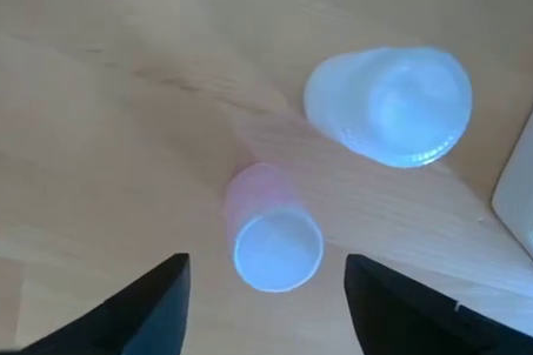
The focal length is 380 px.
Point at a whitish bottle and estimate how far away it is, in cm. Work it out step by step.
Location: (391, 96)
Edge pixels: (387, 47), (387, 165)
Size in the image = 165 - 47 = 118 px
True size ~ 3.2 cm
Distance from the camera = focal length * true size / size in the image = 380 * 3.2 / 118 = 10.3 cm
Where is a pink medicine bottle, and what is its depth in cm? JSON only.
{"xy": [271, 241], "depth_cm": 11.2}
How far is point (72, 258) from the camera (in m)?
0.177
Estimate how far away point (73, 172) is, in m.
0.164
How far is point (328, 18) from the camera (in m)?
0.149
